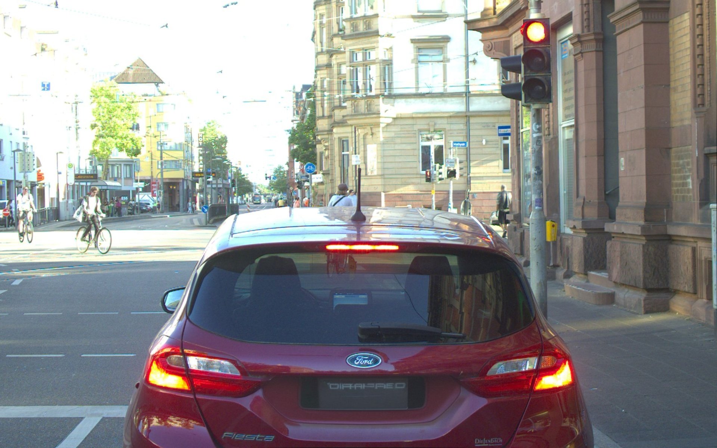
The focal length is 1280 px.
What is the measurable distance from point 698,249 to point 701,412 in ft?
18.5

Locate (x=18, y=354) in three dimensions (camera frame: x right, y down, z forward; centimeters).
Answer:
(-328, 131, 1241)

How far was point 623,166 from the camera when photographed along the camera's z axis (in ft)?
56.7

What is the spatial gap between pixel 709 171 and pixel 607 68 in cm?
396

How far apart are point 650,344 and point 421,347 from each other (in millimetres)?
8551

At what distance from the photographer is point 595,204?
57.2ft

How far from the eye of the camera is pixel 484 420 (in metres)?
4.22

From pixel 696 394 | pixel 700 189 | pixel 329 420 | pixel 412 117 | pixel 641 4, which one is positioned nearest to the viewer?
pixel 329 420

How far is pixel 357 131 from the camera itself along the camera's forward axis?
69.3 metres

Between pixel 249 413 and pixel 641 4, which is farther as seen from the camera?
pixel 641 4

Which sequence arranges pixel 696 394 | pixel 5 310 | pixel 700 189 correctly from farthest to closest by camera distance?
pixel 5 310, pixel 700 189, pixel 696 394

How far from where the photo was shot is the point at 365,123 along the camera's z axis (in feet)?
208

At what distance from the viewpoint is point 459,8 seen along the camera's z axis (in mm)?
62424

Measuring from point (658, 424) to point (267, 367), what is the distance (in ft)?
15.3

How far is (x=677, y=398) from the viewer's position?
912 centimetres

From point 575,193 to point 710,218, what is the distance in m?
6.14

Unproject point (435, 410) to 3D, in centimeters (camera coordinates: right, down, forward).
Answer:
(26, 62, 418)

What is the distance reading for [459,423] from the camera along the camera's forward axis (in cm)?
417

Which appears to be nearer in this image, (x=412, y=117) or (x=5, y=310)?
(x=5, y=310)

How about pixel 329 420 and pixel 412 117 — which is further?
pixel 412 117

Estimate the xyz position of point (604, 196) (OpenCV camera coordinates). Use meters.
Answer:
(3.36, -0.32, 17.34)

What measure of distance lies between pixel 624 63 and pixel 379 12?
46316 mm

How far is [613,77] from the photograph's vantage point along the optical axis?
17.2 m
